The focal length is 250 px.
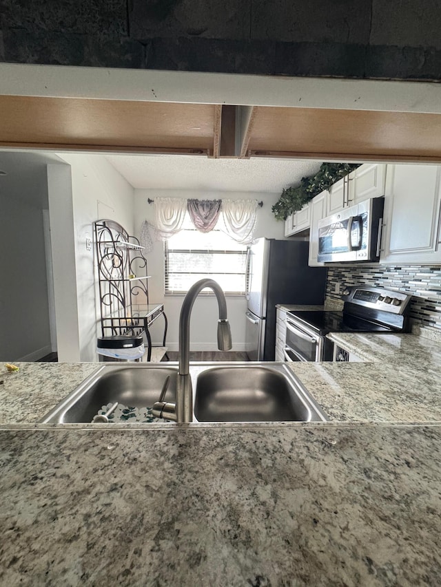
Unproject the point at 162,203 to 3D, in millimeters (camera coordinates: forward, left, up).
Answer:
(3533, 838, 1299)

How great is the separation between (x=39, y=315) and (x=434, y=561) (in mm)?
4444

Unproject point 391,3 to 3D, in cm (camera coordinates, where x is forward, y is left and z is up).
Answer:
(36, -25, 42)

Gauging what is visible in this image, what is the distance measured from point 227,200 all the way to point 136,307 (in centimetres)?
204

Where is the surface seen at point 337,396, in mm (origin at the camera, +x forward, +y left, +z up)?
(745, -357, -312)

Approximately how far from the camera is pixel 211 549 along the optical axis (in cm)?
29

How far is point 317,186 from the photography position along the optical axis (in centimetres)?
262

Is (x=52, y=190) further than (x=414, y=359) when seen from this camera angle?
Yes

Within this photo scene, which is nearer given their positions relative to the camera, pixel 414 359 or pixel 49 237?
pixel 414 359

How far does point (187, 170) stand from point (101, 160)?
3.00 ft

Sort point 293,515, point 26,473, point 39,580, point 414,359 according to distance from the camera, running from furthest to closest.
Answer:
point 414,359, point 26,473, point 293,515, point 39,580

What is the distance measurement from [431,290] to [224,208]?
2695 millimetres

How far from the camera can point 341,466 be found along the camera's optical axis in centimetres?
42

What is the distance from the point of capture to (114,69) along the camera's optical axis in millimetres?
359

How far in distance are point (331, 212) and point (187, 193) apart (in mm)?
2155

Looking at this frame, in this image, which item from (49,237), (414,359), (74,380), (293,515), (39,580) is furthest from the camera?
(49,237)

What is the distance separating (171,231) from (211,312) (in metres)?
1.36

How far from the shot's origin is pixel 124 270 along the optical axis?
3.11 m

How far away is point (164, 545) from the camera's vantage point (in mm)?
295

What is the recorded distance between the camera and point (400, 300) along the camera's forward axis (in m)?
1.71

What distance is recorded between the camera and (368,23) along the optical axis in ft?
1.17

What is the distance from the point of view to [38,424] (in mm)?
532

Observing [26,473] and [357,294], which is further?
[357,294]
